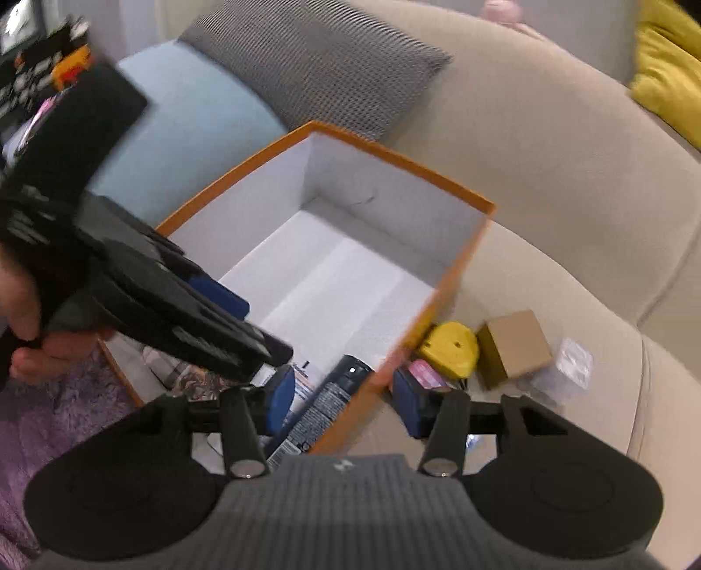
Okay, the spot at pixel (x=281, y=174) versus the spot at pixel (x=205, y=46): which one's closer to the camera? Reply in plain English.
Looking at the spot at pixel (x=281, y=174) and the spot at pixel (x=205, y=46), the camera sits closer to the spot at pixel (x=281, y=174).

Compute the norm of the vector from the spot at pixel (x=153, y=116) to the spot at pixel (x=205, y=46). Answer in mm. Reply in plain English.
The Euclidean distance from the spot at pixel (x=153, y=116) to the spot at pixel (x=205, y=46) measures 237 millimetres.

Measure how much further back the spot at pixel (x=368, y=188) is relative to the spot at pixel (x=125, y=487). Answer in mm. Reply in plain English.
Compared with the spot at pixel (x=125, y=487), the spot at pixel (x=368, y=188) is farther from the lens by 296 millimetres.

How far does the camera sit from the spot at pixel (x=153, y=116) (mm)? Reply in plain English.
The spot at pixel (x=153, y=116) sits 340 millimetres from the camera.

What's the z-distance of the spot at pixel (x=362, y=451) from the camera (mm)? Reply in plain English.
From the viewpoint of this photo, the spot at pixel (x=362, y=451) is 271 millimetres away.

